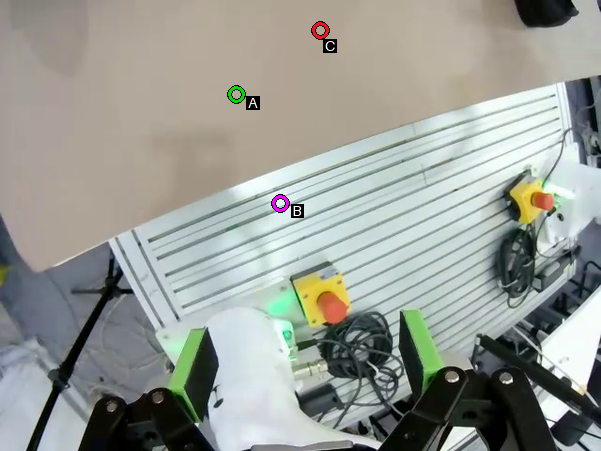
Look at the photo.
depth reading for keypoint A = 33.4 cm.
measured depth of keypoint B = 52.6 cm.
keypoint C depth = 33.8 cm.
